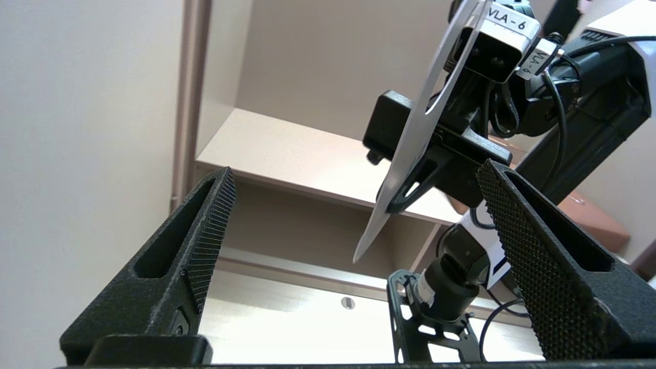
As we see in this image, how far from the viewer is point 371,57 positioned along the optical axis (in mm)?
1244

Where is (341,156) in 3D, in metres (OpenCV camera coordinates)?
(0.046, -0.121, 1.234)

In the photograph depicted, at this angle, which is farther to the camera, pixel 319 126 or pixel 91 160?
pixel 319 126

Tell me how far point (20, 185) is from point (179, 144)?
53.1 cm

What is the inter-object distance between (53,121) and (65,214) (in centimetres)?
12.7

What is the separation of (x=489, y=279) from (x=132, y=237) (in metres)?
0.66

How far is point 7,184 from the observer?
314 mm

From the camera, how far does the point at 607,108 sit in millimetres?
383

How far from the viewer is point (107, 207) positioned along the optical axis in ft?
1.74

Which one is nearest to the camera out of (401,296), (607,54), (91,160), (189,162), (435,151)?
(435,151)

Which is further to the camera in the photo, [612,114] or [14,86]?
[612,114]

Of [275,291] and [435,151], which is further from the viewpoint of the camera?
[275,291]

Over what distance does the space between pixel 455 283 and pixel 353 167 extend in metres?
0.73

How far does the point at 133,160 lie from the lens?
1.960 ft

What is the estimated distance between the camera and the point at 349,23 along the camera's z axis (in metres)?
1.19

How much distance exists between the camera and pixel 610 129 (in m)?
0.39

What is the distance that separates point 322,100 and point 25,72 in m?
1.08

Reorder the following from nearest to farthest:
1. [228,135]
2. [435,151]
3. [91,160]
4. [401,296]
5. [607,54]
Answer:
[435,151]
[607,54]
[91,160]
[401,296]
[228,135]

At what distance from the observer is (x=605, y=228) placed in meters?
1.18

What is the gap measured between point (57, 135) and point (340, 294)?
1004mm

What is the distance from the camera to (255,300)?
108.0cm

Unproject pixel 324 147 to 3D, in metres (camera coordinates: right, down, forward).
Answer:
(-0.019, -0.153, 1.254)

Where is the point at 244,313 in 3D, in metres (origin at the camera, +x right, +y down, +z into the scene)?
(-0.264, 0.389, 1.028)
